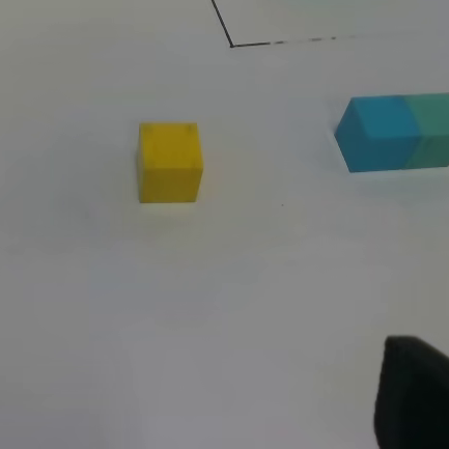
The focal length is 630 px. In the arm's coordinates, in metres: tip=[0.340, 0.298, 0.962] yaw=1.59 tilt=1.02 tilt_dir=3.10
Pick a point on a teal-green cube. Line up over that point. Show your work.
Teal-green cube: at (444, 127)
Spot straight below the gripper: below the picture
Offset right in the picture ≈ 0.221 m
Offset up in the picture ≈ 0.258 m
Picture right, in the arm's axes = (cos(yaw), sin(yaw)) = (cos(1.59), sin(1.59)) = (-0.019, 1.000)
Picture up, in the arm's axes = (-sin(yaw), cos(yaw)) = (-1.000, -0.019)
Move = offset right × picture right + offset up × picture up = 0.221 × (-0.019, 1.000) + 0.258 × (-1.000, -0.019) = (-0.262, 0.216) m
Target = tip + move = (0.340, 0.298) + (-0.262, 0.216) = (0.078, 0.514) m
Distance to move = √((-0.262)² + 0.216²) = 0.340 m
Lined up before the move (within 0.02 m)? 0.340 ≥ 0.02, so no
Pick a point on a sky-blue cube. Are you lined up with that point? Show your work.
Sky-blue cube: at (377, 133)
Spot straight below the gripper: below the picture
Offset right in the picture ≈ 0.171 m
Offset up in the picture ≈ 0.250 m
Picture right, in the arm's axes = (cos(yaw), sin(yaw)) = (cos(1.59), sin(1.59)) = (-0.019, 1.000)
Picture up, in the arm's axes = (-sin(yaw), cos(yaw)) = (-1.000, -0.019)
Move = offset right × picture right + offset up × picture up = 0.171 × (-0.019, 1.000) + 0.250 × (-1.000, -0.019) = (-0.253, 0.166) m
Target = tip + move = (0.340, 0.298) + (-0.253, 0.166) = (0.087, 0.464) m
Distance to move = √((-0.253)² + 0.166²) = 0.303 m
Lined up (within 0.02 m)? 0.303 ≥ 0.02, so no
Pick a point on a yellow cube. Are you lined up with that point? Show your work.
Yellow cube: at (170, 163)
Spot straight below the gripper: below the picture
Offset right in the picture ≈ 0.022 m
Offset up in the picture ≈ 0.212 m
Picture right, in the arm's axes = (cos(yaw), sin(yaw)) = (cos(1.59), sin(1.59)) = (-0.019, 1.000)
Picture up, in the arm's axes = (-sin(yaw), cos(yaw)) = (-1.000, -0.019)
Move = offset right × picture right + offset up × picture up = 0.022 × (-0.019, 1.000) + 0.212 × (-1.000, -0.019) = (-0.212, 0.018) m
Target = tip + move = (0.340, 0.298) + (-0.212, 0.018) = (0.128, 0.316) m
Distance to move = √((-0.212)² + 0.018²) = 0.213 m
Lined up (within 0.02 m)? 0.213 ≥ 0.02, so no
